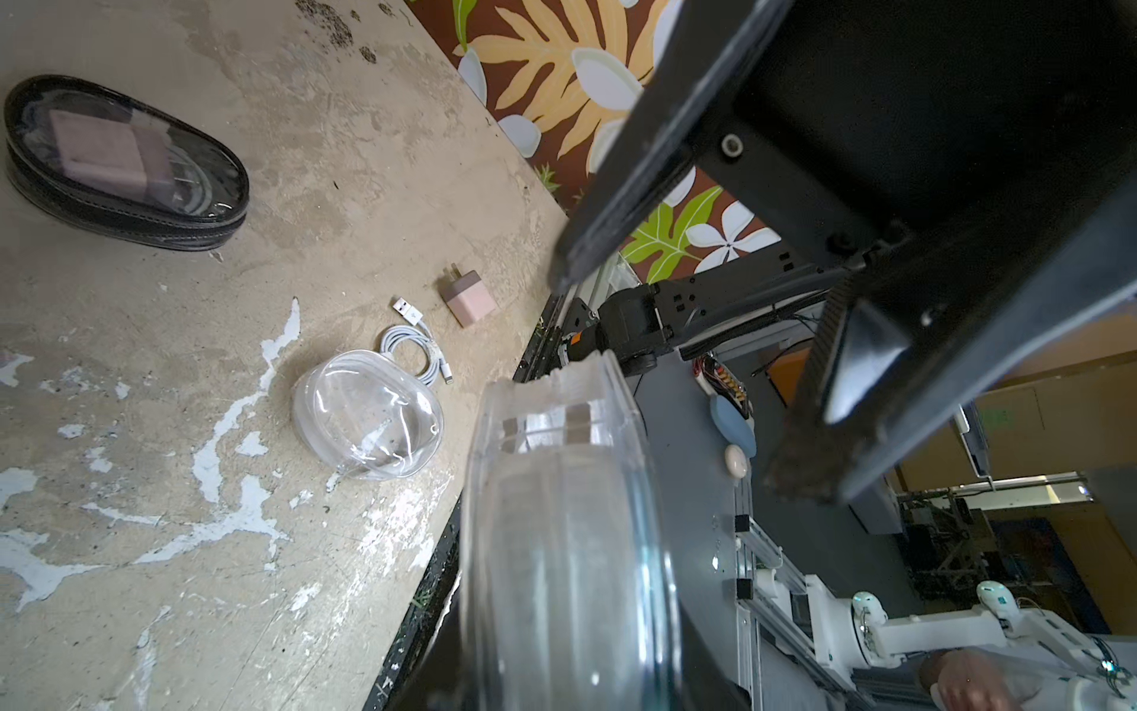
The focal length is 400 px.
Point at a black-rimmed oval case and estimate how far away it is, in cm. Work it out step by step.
Pixel: (112, 166)
Edges: (96, 231), (146, 105)
Apparent span = sqrt((146 - 96)^2 + (231 - 105)^2) = 136 px
Physical span: about 8.2 cm
Distance = focal length * physical span / apparent span = 400 * 8.2 / 136 = 24.1 cm
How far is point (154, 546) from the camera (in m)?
0.218
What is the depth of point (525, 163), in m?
0.617
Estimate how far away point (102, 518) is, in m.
0.208
